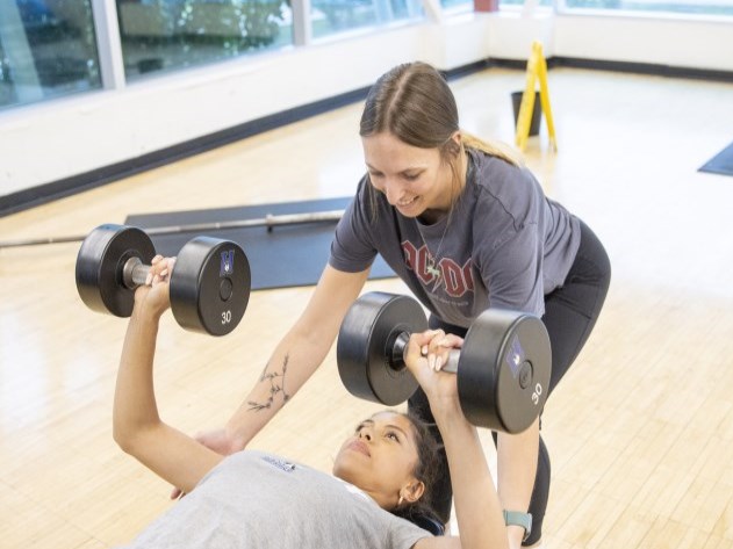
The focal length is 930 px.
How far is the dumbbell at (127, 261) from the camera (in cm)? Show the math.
Opposite edges: (76, 259), (250, 294)
Actual span ≈ 30.0 cm
Span in the image = sqrt((250 - 76)^2 + (294 - 259)^2) = 177 px
Distance = focal length * actual span / span in the image = 930 * 30.0 / 177 = 157.6 cm
